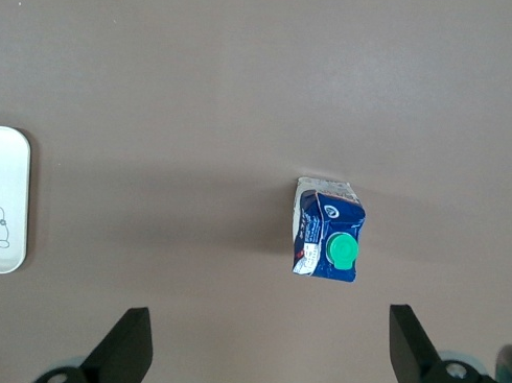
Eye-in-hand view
the green cap width, estimated (m) = 0.031
the blue carton depth (m) = 0.406
